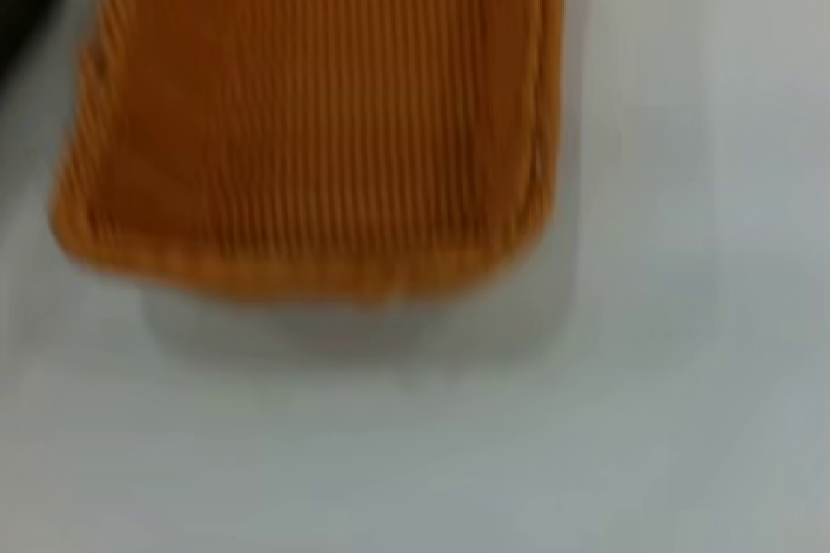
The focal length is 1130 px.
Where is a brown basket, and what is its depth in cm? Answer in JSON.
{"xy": [319, 99], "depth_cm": 53.3}
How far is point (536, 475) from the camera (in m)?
0.460
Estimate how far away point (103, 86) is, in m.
0.457
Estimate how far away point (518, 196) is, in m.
0.415
